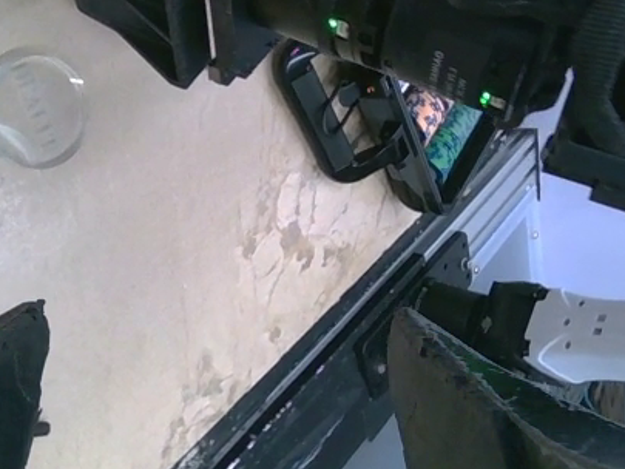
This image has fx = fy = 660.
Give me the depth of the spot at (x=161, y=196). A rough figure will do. approximately 40 cm
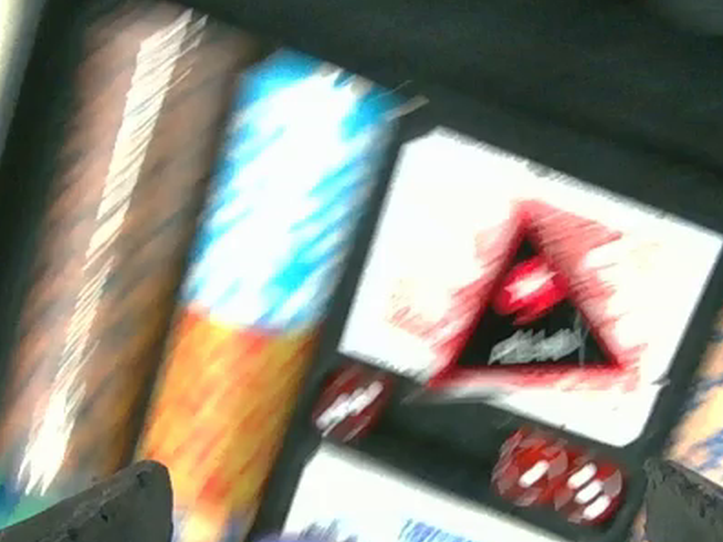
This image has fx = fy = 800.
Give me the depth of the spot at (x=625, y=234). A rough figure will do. approximately 23 cm
